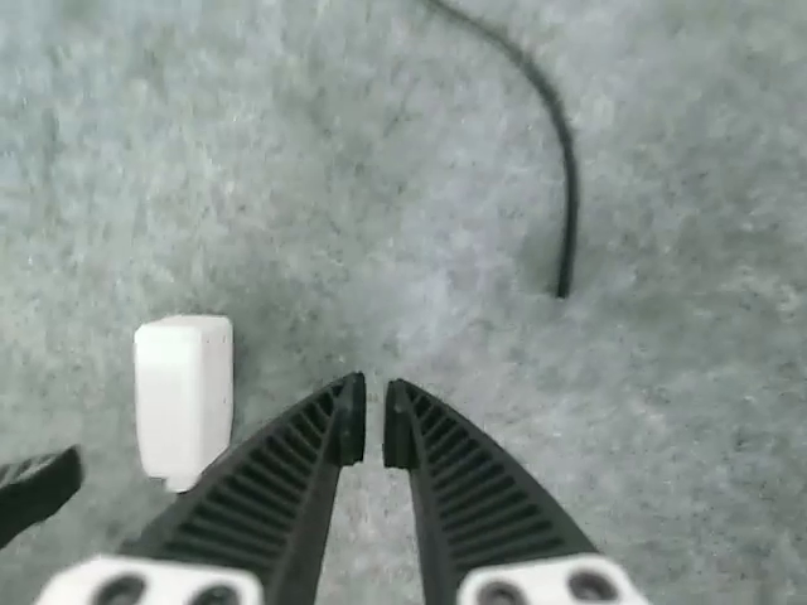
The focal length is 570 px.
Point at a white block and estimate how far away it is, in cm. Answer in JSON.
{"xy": [183, 352], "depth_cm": 17.4}
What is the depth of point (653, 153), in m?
0.193
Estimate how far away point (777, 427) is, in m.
0.192
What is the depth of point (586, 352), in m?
0.196
